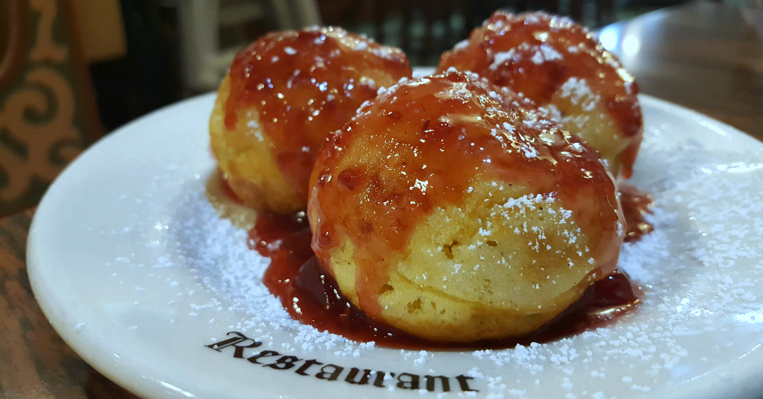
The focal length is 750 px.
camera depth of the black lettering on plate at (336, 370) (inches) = 4.1
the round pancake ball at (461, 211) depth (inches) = 4.5
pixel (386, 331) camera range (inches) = 4.8
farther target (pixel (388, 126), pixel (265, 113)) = pixel (265, 113)
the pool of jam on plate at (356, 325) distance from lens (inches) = 4.8
